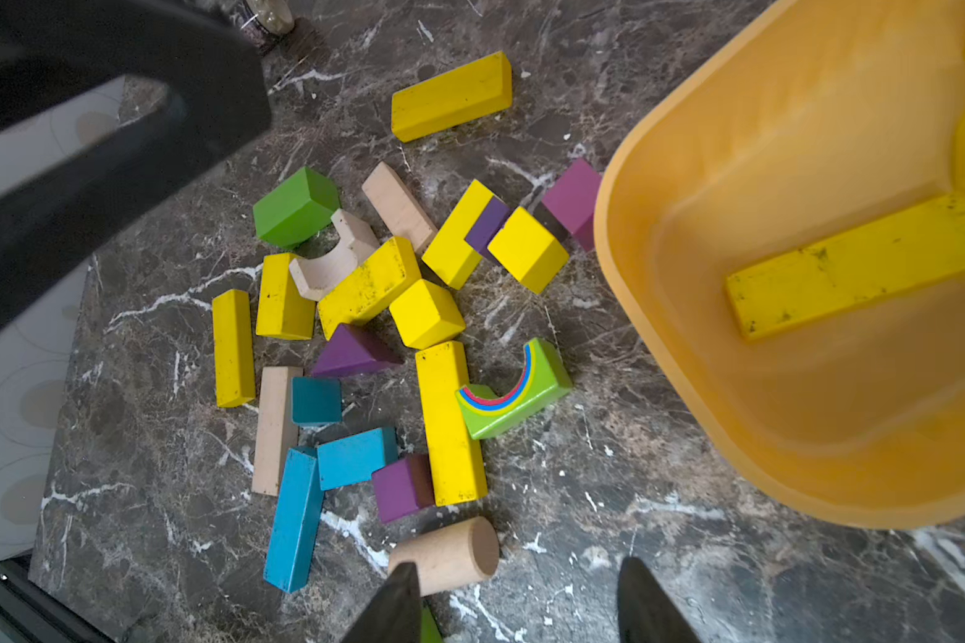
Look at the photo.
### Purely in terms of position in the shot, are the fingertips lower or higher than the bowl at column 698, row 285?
lower

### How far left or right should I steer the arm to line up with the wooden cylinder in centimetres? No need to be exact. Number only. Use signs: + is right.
-4

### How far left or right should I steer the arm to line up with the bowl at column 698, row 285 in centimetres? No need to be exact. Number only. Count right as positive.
9

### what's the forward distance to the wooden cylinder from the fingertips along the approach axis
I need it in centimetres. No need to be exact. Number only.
9

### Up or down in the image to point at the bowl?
up

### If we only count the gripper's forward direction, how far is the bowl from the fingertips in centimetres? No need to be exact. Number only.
14

